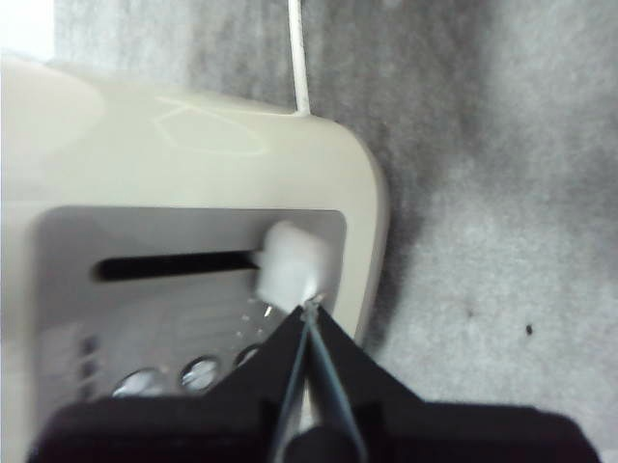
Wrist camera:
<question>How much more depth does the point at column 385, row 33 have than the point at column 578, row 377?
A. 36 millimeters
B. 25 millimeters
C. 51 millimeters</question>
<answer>C.</answer>
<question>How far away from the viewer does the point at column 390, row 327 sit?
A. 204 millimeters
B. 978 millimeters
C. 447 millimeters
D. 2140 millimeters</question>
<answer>A.</answer>
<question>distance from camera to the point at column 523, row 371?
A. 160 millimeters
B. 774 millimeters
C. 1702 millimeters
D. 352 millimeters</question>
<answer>A.</answer>
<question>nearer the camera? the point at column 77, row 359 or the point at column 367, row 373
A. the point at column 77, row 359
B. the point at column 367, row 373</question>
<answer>B.</answer>
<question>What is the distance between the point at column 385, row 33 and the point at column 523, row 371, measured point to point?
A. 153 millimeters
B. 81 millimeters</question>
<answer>A.</answer>
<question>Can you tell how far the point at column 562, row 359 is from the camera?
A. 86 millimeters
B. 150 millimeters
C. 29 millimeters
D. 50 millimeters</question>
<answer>B.</answer>
